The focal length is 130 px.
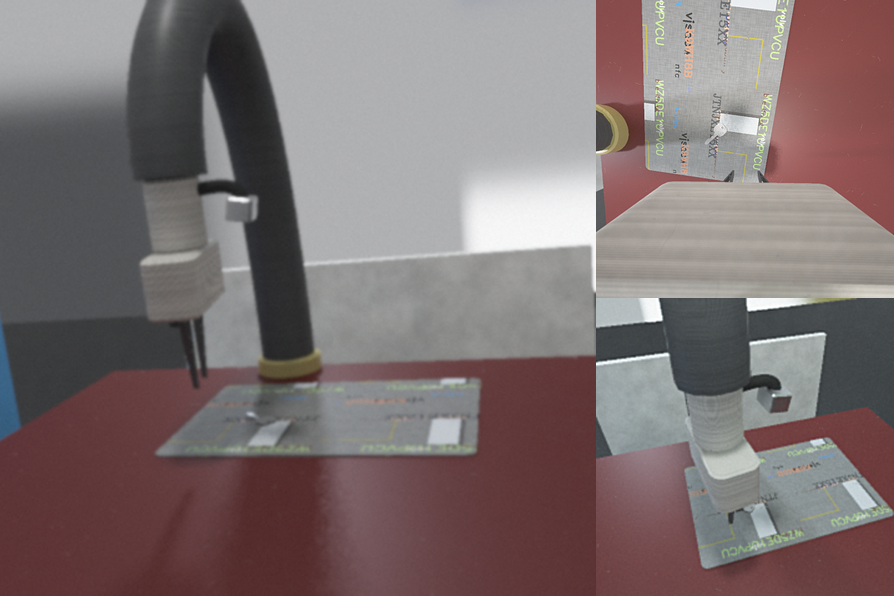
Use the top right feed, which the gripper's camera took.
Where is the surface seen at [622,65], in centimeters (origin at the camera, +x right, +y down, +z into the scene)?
(-21.2, -14.4, 22.2)

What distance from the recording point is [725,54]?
0.209m

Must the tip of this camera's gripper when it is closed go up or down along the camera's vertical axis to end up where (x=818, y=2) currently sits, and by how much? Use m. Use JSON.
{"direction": "up", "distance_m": 0.250}

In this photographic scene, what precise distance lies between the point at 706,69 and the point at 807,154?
230 millimetres

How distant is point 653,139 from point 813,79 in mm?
304

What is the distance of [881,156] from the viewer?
0.756 feet

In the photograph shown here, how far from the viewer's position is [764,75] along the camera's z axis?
8.36 inches

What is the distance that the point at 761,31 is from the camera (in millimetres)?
200

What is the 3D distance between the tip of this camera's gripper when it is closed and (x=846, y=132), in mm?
193

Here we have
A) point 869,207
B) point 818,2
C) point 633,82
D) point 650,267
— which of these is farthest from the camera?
point 869,207

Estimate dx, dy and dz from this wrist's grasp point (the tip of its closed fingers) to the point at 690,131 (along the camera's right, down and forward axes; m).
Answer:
(-0.103, -0.065, 0.061)

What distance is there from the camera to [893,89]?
0.209 meters

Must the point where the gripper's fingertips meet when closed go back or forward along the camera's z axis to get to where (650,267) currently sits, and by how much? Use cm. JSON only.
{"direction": "back", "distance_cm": 14.1}

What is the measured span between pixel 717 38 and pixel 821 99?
0.198 metres

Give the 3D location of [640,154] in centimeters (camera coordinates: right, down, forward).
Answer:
(-20.4, 1.0, 25.2)

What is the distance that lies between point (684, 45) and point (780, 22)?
0.156 meters

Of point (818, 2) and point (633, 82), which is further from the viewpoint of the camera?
point (633, 82)

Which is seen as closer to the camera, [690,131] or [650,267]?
[650,267]

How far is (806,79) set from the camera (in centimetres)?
21.2

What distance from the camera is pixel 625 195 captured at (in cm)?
27.2

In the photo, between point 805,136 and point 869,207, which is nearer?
point 805,136

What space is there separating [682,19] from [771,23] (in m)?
0.140

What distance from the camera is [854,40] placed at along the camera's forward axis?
198 millimetres

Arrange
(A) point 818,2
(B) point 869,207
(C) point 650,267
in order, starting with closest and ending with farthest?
(C) point 650,267
(A) point 818,2
(B) point 869,207

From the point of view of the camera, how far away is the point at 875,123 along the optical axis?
0.723 feet

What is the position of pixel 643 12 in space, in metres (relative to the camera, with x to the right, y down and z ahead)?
(-0.160, -0.216, 0.203)

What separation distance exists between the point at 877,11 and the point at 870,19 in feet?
0.042
